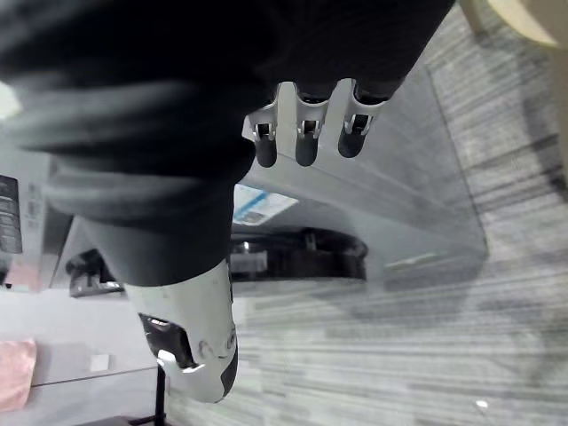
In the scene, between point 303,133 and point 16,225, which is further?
point 16,225

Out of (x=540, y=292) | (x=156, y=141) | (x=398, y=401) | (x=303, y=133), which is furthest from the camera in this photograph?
(x=398, y=401)

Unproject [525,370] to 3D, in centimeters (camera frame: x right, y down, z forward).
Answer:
(43.4, 25.8, 45.6)

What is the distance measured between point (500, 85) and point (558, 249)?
0.335 meters

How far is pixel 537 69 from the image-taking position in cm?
49.1

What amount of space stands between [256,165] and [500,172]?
54.4cm

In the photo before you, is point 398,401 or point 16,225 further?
point 398,401

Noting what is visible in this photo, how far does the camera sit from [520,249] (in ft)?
1.588

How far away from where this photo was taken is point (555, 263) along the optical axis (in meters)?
0.447

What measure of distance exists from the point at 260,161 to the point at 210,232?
10.3 centimetres

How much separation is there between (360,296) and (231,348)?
68.1cm

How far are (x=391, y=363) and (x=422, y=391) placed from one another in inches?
3.01

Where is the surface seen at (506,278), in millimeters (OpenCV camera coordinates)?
(426, 103, 493)

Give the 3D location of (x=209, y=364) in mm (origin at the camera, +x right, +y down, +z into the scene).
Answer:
(-19, 40, 75)

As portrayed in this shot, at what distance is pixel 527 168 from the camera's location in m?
0.489

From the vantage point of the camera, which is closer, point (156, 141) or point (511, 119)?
point (156, 141)

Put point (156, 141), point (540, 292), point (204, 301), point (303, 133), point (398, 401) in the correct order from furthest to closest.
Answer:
1. point (398, 401)
2. point (540, 292)
3. point (303, 133)
4. point (204, 301)
5. point (156, 141)

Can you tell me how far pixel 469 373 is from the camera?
0.515m

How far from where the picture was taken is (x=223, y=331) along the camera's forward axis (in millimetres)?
76

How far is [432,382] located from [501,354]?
148 millimetres

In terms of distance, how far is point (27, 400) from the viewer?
1.235 m

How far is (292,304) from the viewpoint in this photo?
0.878 meters

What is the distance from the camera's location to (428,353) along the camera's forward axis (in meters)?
0.570
